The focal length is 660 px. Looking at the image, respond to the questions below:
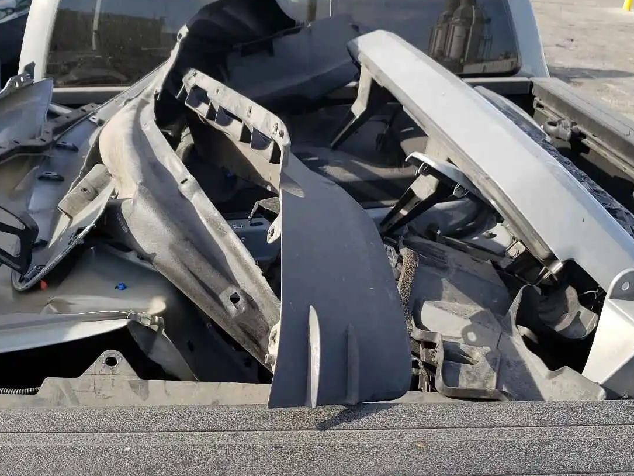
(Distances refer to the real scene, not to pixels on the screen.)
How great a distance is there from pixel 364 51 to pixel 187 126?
2.45 feet

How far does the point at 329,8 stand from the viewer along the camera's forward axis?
10.6ft

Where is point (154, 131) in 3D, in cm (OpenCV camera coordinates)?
(-52, -34, 209)

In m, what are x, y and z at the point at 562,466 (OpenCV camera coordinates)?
(0.41, 0.39, 1.16)

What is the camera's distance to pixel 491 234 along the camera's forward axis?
2.51 m

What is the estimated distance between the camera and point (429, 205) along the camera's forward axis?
2165 millimetres

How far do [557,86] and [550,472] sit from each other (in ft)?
7.93

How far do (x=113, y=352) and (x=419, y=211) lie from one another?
1.13 meters

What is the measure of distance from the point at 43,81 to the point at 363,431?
230 centimetres

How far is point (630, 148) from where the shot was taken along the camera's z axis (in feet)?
8.13

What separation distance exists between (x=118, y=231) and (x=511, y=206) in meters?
1.08

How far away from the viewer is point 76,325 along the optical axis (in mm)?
1573

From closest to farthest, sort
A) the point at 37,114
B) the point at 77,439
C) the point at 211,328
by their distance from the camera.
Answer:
1. the point at 77,439
2. the point at 211,328
3. the point at 37,114

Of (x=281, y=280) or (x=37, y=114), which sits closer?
(x=281, y=280)

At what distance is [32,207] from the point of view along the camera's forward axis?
234cm

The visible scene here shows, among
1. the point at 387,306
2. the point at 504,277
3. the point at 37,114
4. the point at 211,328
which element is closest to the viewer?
the point at 387,306

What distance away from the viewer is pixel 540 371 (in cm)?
162

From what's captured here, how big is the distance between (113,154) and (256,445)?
1.23m

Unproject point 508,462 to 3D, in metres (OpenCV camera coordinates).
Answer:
(0.33, 0.38, 1.16)

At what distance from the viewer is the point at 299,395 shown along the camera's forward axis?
48.7 inches

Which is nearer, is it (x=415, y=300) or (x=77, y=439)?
(x=77, y=439)

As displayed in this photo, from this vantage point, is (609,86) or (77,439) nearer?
(77,439)

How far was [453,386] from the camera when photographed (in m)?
1.53
